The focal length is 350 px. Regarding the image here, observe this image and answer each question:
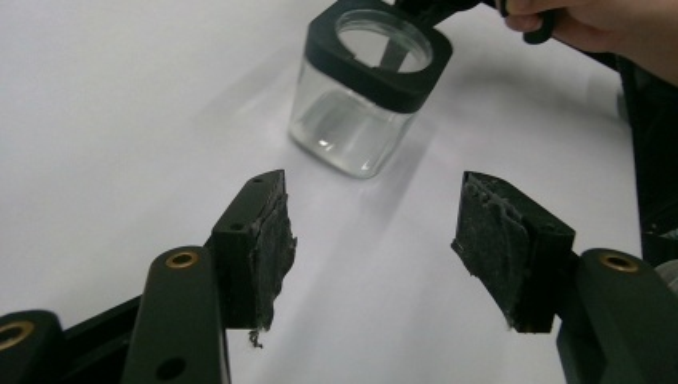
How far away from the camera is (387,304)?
7.60 inches

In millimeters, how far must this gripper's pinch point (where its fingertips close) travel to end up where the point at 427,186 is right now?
147

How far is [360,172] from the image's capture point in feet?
0.75

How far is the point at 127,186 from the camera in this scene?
0.633ft

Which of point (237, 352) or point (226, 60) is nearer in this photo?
point (237, 352)

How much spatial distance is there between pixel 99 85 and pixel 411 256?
230 millimetres

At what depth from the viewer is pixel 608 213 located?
28.2cm

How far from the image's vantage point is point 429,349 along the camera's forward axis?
18.5cm

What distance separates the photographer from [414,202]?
23.8 cm

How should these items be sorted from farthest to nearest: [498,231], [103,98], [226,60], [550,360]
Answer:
[226,60] → [103,98] → [550,360] → [498,231]

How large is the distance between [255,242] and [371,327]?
5.14 inches

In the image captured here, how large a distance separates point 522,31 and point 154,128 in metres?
0.28

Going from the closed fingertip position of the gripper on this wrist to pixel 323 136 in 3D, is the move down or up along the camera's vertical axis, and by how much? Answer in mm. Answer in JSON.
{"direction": "up", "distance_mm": 36}

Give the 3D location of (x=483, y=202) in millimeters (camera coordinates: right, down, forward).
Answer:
(38, 3, 91)

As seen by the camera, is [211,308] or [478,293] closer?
[211,308]

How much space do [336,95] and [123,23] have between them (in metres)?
0.20

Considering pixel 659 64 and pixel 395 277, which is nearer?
pixel 395 277

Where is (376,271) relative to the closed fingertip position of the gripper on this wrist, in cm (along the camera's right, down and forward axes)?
(1.2, 4.4, 9.1)

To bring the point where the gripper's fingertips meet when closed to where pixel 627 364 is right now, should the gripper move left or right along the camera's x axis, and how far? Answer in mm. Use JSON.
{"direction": "right", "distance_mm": 31}

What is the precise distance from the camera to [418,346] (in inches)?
7.26

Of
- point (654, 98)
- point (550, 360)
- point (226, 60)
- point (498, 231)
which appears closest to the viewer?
point (498, 231)

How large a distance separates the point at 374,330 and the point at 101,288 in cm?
13.6

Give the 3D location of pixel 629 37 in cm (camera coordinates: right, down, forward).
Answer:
(21.9, -11.7, 26.1)

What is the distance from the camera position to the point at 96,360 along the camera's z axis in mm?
60

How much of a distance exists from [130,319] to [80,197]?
0.15 metres

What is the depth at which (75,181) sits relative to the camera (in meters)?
0.19

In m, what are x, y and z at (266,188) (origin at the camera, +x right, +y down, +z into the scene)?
(-0.020, -0.001, 0.093)
